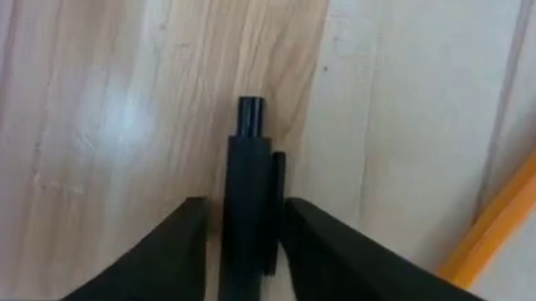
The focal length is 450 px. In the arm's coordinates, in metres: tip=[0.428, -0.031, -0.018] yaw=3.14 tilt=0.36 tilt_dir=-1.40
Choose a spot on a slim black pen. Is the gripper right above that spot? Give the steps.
Slim black pen: pixel (247, 187)
Spot straight below the gripper: (251, 218)
Gap right in the image ≈ -0.001 m
Gap up in the image ≈ 0.010 m
Image right, in the arm's axes = (cos(yaw), sin(yaw)) = (cos(3.14), sin(3.14)) = (-1.000, 0.002)
Image up, in the arm's axes = (-sin(yaw), cos(yaw)) = (-0.002, -1.000)
Move = gap right × image right + gap up × image up = -0.001 × (-1.000, 0.002) + 0.010 × (-0.002, -1.000) = (0.001, -0.010) m
Goal = tip + move = (0.428, -0.031) + (0.001, -0.010) = (0.429, -0.041) m
Length of the move = √(0.001² + (-0.010)²) = 0.010 m
Lined up (within 0.02 m)? 0.010 < 0.02, so yes
